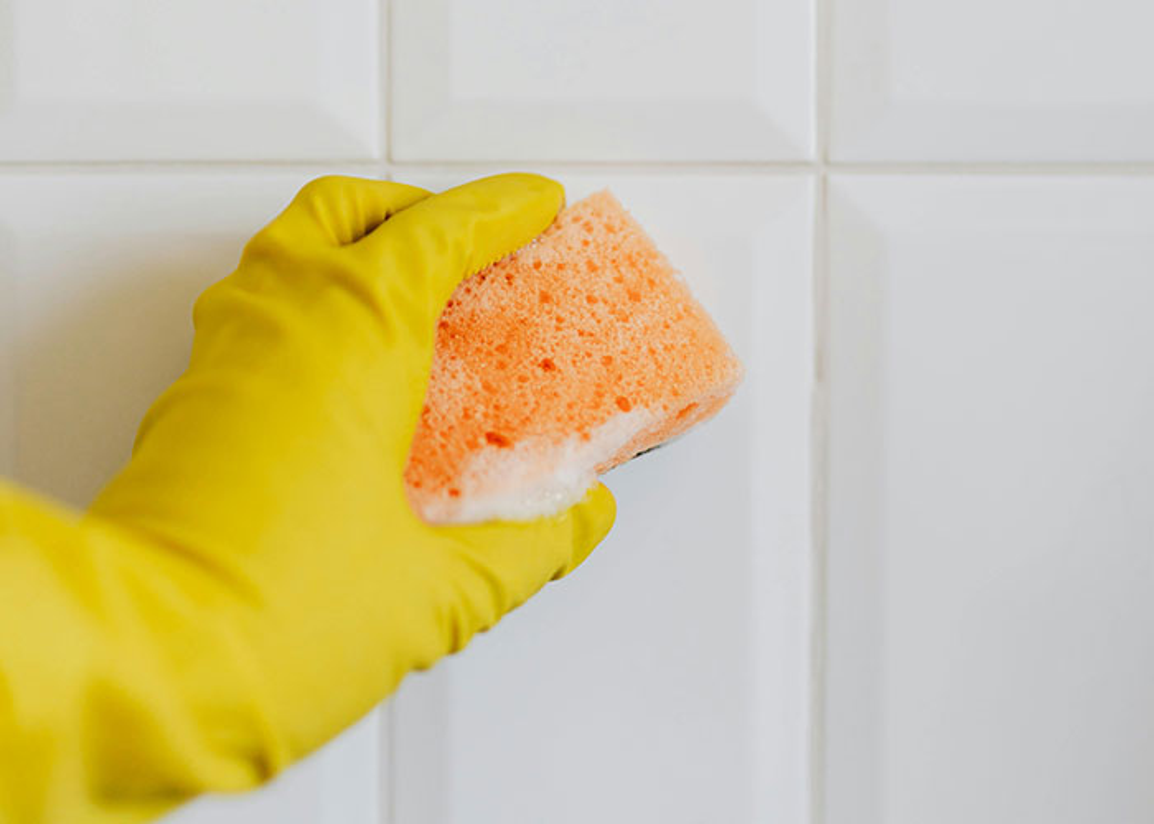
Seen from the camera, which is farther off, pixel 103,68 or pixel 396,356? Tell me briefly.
Pixel 103,68, it's more distant.
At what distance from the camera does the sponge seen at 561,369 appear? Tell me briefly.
Roughly 34.2 cm from the viewpoint.
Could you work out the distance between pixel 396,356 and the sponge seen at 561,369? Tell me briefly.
Roughly 4.7 cm in a straight line.
